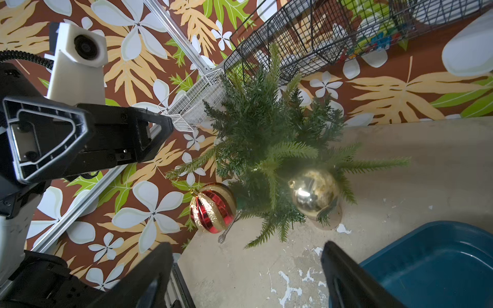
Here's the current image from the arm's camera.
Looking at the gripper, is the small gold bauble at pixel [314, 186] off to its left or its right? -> Right, as far as I can tell.
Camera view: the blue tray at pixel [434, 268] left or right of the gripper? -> It's right for the blue tray at pixel [434, 268].
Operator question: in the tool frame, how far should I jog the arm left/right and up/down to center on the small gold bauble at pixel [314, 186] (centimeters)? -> Go 10.0 cm to the right and 6.8 cm down.
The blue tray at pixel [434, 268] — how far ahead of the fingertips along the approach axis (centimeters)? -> About 11.2 cm along the axis.
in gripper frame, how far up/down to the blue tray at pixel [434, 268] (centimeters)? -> In the tool frame, the vertical correction needed to align with the blue tray at pixel [434, 268] is 19.3 cm down.
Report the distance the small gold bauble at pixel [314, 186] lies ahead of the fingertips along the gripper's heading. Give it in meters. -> 0.148 m in the pointing direction.
